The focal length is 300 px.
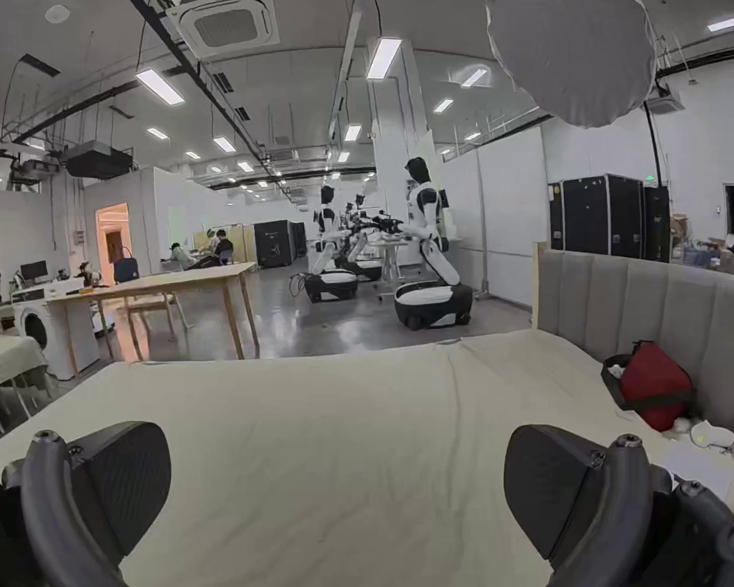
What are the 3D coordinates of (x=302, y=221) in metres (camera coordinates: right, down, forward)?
(-1.759, -1.983, 7.994)

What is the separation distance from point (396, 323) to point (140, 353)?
266.6 centimetres

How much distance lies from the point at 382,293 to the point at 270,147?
6454 mm

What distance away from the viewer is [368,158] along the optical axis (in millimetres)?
8074

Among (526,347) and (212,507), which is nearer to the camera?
(212,507)

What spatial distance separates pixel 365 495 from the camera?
18.88 inches

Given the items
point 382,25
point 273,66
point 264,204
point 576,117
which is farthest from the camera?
point 264,204

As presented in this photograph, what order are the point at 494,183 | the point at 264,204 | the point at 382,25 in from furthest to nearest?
the point at 264,204 > the point at 382,25 > the point at 494,183

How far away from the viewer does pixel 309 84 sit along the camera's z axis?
6283 mm

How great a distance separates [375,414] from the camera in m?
0.751

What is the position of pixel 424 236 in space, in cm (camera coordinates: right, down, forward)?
(48.5, -47.1, 245.9)

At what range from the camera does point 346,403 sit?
0.808 m

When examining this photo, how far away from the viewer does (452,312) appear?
8.464 ft

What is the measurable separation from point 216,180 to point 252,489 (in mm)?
8733

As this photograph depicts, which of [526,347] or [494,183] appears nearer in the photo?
[526,347]

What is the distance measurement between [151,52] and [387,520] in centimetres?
563.6

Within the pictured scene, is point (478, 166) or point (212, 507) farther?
point (478, 166)

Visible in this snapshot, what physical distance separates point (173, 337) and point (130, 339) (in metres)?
0.799

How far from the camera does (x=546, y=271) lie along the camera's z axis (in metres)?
1.109

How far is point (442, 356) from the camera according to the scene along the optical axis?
107.6 cm

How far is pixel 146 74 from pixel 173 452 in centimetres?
442.4

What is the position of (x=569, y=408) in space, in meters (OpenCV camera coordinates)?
(0.530, 0.298, 0.633)

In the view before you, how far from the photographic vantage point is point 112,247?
18.440 feet
